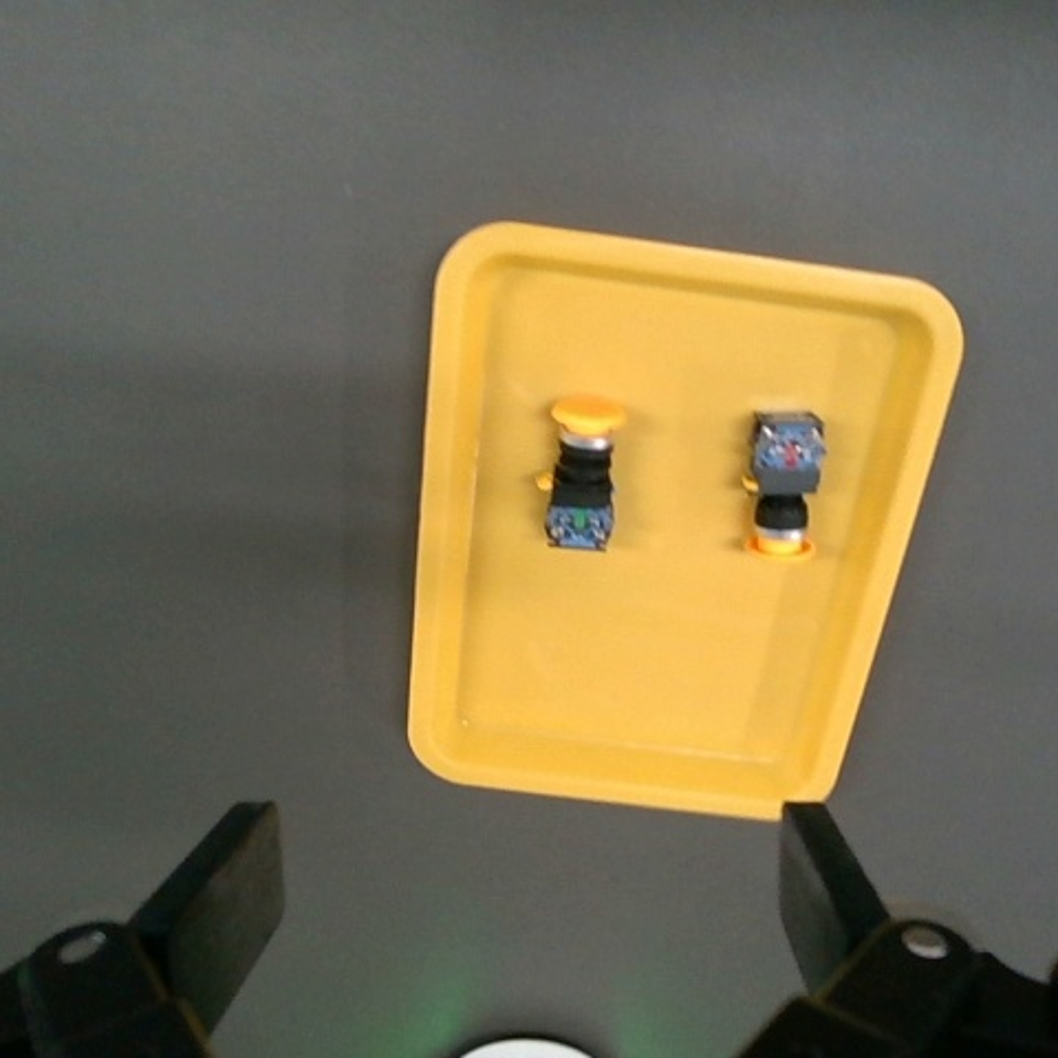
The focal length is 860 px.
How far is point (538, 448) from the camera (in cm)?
47.9
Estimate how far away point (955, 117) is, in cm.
41.1
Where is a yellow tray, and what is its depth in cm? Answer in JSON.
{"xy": [668, 671], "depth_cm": 53.2}
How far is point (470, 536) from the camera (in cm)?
49.9
